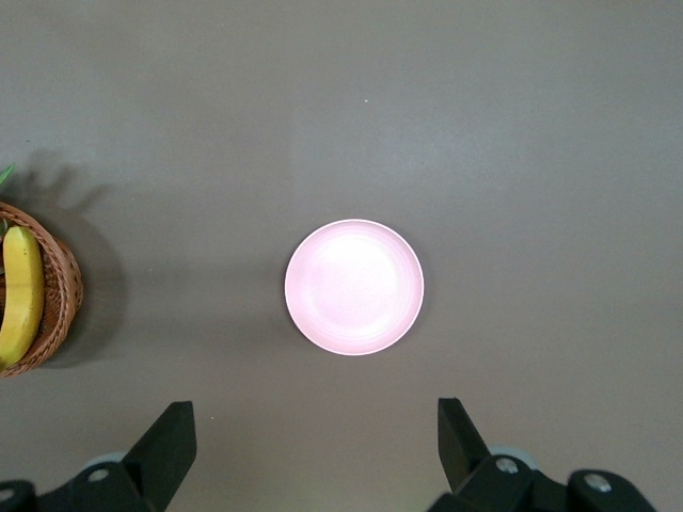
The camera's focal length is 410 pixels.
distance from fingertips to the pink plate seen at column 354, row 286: 43.9 cm
